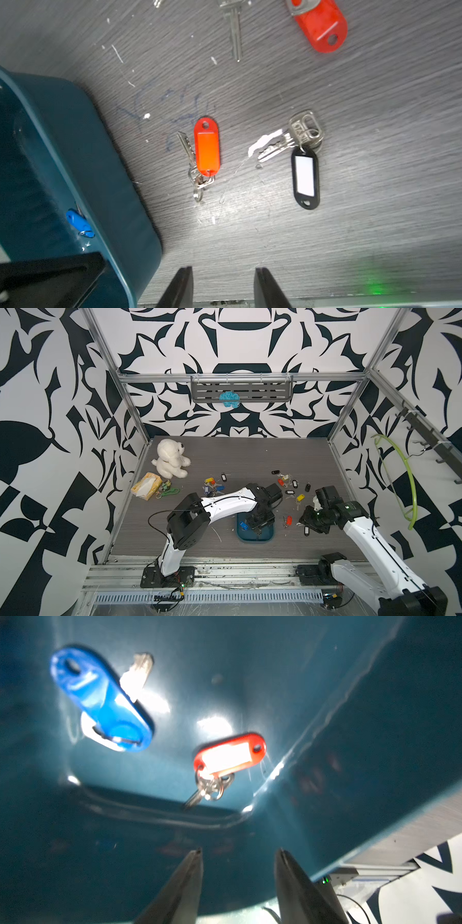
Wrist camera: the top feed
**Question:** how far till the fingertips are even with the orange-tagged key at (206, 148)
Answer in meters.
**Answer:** 0.103

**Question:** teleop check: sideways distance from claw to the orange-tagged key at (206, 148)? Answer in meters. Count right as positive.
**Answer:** -0.022

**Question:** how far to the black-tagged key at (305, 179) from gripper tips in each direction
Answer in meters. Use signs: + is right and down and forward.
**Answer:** 0.058, -0.004, 0.074

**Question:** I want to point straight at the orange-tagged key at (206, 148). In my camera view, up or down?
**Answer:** up

